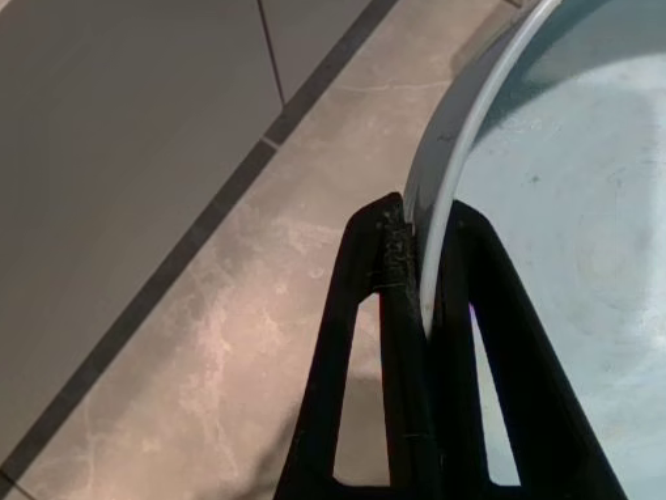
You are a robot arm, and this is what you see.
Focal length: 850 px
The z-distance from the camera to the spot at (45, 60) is 14.2 inches.
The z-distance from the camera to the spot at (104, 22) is 15.0 inches.
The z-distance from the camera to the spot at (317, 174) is 28.9 inches.
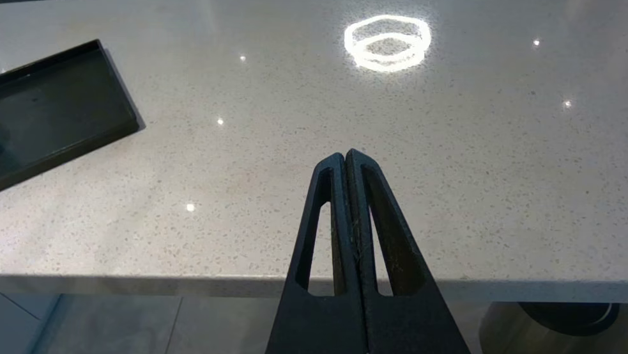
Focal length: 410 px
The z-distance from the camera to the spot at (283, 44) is 22.5 inches.
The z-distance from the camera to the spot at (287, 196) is 15.1 inches.
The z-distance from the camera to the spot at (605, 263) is 12.3 inches.
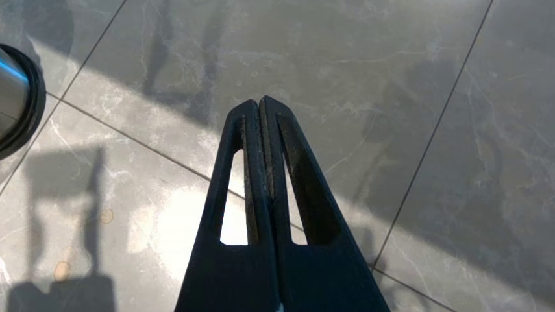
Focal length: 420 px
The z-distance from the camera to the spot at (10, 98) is 24.3 inches.
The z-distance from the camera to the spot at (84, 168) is 26.2 inches.
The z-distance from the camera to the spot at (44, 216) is 25.6 inches.
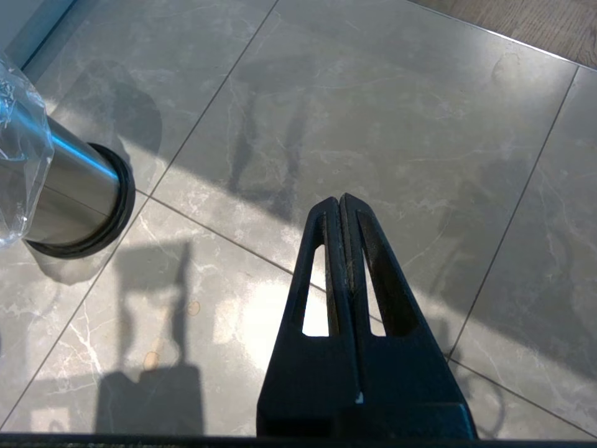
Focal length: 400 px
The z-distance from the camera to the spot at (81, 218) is 25.9 inches.
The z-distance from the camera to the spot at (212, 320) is 26.4 inches.
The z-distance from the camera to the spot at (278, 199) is 27.9 inches.
